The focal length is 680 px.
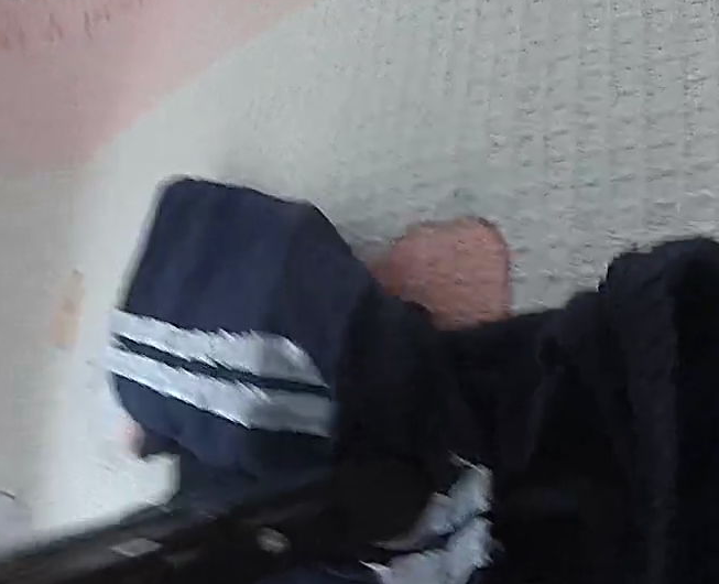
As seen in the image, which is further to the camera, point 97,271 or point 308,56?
point 97,271

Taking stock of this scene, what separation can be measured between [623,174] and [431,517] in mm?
95

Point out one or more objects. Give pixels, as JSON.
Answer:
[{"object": "shorts", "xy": [632, 433]}]

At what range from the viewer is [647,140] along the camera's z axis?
0.508ft

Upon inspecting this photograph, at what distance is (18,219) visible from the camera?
1.726 feet

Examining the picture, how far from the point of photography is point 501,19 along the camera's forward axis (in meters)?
0.201

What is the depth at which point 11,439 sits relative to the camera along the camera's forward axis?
49.8 cm

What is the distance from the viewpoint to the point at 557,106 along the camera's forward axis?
17.9cm

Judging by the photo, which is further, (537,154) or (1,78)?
(1,78)

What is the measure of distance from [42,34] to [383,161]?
1.527 feet

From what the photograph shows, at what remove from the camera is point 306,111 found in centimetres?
26.8

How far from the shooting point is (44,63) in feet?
1.769

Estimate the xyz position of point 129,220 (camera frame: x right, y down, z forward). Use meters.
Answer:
(-0.138, -0.046, 0.390)

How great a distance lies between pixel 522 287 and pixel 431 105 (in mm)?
77

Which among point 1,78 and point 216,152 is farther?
point 1,78

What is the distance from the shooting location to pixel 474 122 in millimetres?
202

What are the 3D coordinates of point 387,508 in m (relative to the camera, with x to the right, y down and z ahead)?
(0.005, 0.047, 0.142)

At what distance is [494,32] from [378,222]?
0.242 feet
